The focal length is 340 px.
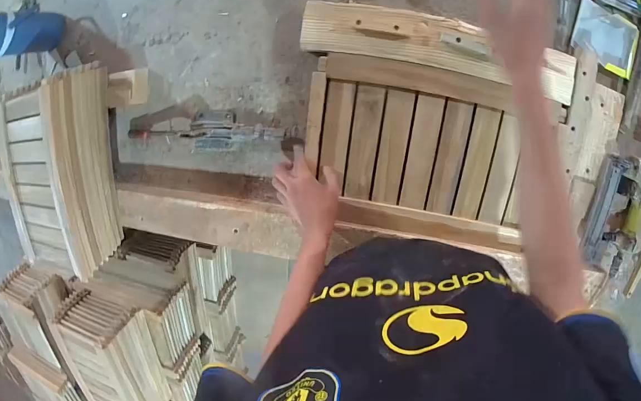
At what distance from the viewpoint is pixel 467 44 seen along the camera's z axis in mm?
481

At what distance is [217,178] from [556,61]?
0.699m

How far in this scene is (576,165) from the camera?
0.502m

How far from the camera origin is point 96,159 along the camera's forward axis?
63.1 centimetres

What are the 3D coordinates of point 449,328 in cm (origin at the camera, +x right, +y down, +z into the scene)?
(10.5, 10.4, 25.1)

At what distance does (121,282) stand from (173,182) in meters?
0.547

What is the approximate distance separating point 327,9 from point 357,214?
375 mm

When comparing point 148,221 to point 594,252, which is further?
point 148,221

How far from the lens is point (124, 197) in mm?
719

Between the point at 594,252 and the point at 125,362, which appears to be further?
the point at 125,362

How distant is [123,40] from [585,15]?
37.87 inches

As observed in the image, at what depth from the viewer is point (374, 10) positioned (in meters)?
0.512

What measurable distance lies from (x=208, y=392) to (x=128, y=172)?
0.647m

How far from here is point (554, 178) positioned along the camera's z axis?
306mm

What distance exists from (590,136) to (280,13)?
0.614 metres

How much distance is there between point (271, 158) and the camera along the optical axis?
0.673 m

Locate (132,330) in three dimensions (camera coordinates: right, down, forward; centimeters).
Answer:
(-57.6, 36.2, 85.9)

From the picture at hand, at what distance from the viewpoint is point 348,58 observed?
1.797 feet

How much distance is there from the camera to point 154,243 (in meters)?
1.230

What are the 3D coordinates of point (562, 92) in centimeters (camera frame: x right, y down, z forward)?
(41.2, -20.7, 46.9)
